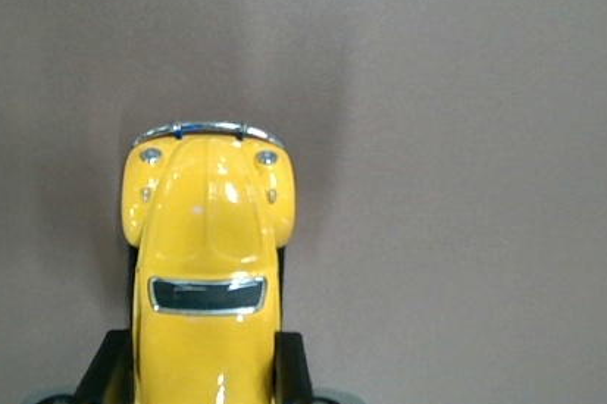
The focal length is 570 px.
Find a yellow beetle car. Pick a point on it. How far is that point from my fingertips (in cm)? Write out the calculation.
Where the fingertips would meet: at (207, 365), depth: about 16.4 cm
Yellow beetle car: at (206, 199), depth: about 14.6 cm
Forward = object depth - fingertip depth = 14.6 - 16.4 = -1.8 cm
Right of the fingertips: about 0.1 cm
Down from the fingertips: about -4.9 cm
Distance = sqrt(forward^2 + right^2 + down^2) = sqrt((-1.8)^2 + 0.1^2 + (-4.9)^2) = 5.2 cm
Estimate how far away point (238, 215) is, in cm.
14.7
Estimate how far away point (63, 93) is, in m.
0.163
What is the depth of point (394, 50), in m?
0.168
